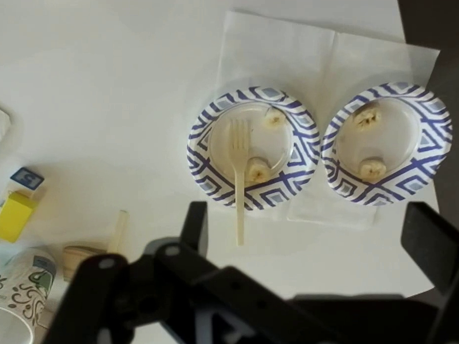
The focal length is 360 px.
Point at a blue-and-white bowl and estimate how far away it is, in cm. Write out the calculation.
Position in the image: (406, 179)
Opposite edges: (323, 158), (452, 128)
Apparent span = √((452 - 323)² + (158 - 128)²) = 132 px
Real span ≈ 14.9 cm
Distance from the camera = focal length × real span / apparent span = 360 × 14.9 / 132 = 40.6 cm
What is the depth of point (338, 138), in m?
0.43
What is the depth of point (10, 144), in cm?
42.5
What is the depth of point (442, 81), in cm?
112.0
